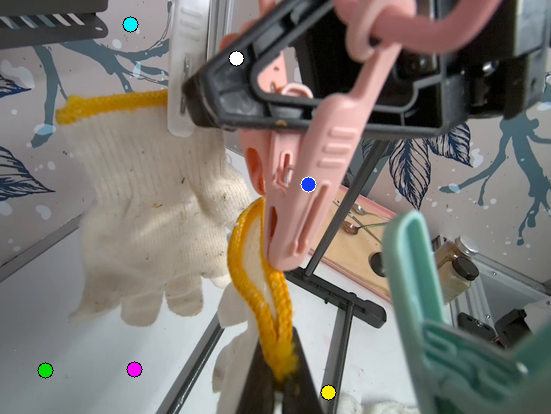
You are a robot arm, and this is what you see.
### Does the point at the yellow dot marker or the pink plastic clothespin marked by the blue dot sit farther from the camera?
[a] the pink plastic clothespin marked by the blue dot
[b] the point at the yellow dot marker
b

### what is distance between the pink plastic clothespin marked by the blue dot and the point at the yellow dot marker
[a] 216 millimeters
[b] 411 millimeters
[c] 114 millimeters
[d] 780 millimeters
b

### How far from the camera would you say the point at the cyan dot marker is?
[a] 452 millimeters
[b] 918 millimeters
a

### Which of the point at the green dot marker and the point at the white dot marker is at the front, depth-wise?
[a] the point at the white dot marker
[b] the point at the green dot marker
a

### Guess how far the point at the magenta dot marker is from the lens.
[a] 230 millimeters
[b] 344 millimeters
b

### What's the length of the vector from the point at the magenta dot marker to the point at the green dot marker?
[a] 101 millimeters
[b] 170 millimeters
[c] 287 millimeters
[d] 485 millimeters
a

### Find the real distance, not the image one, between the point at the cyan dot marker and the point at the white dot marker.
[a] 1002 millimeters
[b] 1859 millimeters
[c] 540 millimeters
c

